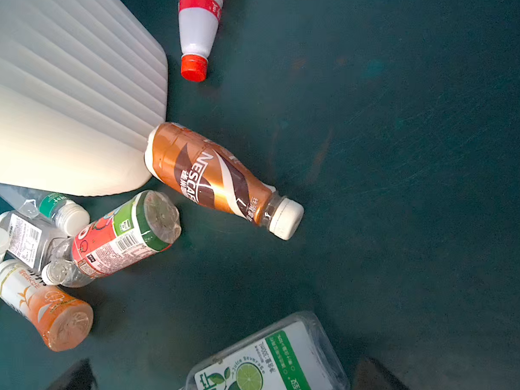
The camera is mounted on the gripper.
Reading the photo as a north-up map, which of the lime bottle at pixel (272,385) or the brown bottle at pixel (186,160) would you reach first when walking in from its southern edge?
The lime bottle

If the wrist rolled 180 degrees so the camera is upside down, would the lime bottle at pixel (272,385) show up to the left or right of the brown bottle at pixel (186,160)?
Left

Listing the brown bottle at pixel (186,160) and the lime bottle at pixel (272,385) by position from left to right, someone accidentally reversed the order. Which ended up last, the brown bottle at pixel (186,160) or the lime bottle at pixel (272,385)?
The brown bottle

